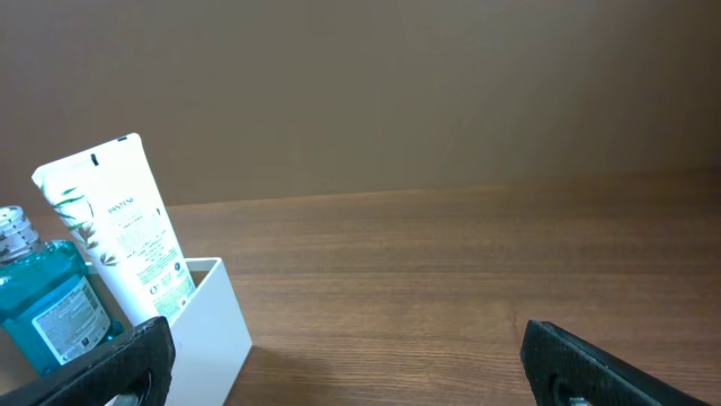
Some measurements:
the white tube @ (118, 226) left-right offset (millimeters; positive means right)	-163
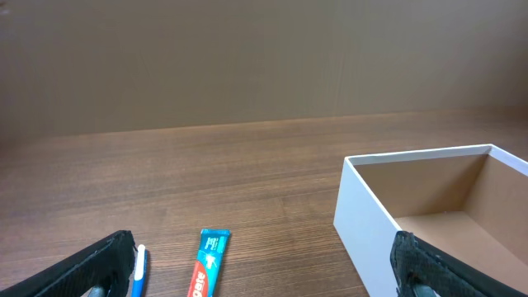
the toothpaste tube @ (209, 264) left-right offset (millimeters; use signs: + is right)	-57
